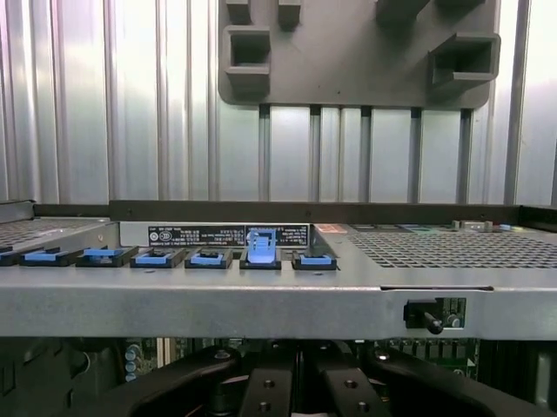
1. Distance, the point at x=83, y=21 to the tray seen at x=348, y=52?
Approx. 20.2 cm
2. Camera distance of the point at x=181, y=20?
Approx. 25.8 cm
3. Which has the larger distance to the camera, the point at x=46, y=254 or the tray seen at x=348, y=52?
The tray seen at x=348, y=52
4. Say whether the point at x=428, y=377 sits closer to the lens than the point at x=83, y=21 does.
Yep
